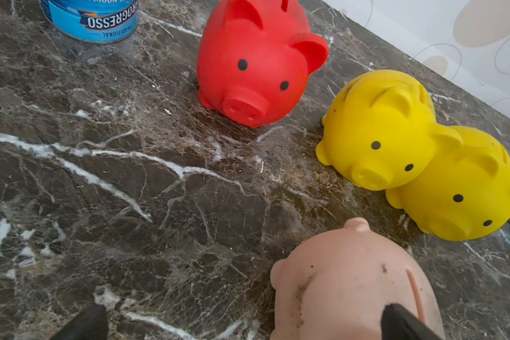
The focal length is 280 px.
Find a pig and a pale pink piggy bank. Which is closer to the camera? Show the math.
Pig: at (385, 137), depth ≈ 23.6 cm
Pale pink piggy bank: at (347, 273), depth ≈ 15.6 cm
Comparison: 15.6 < 23.6
Closer to the camera: pale pink piggy bank
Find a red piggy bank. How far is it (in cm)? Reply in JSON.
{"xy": [262, 52], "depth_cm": 20.2}
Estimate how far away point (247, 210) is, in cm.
24.9
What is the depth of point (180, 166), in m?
0.241
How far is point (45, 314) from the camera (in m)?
0.167
